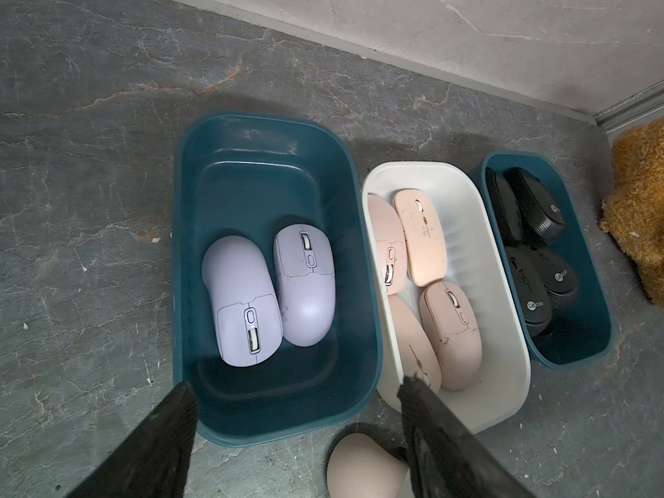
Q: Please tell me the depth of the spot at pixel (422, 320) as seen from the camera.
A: 35.7 cm
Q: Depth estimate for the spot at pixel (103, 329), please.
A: 23.3 cm
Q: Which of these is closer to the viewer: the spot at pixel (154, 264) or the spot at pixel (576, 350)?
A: the spot at pixel (154, 264)
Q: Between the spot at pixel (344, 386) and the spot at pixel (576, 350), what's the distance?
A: 30.5 cm
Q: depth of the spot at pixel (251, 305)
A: 25.2 cm
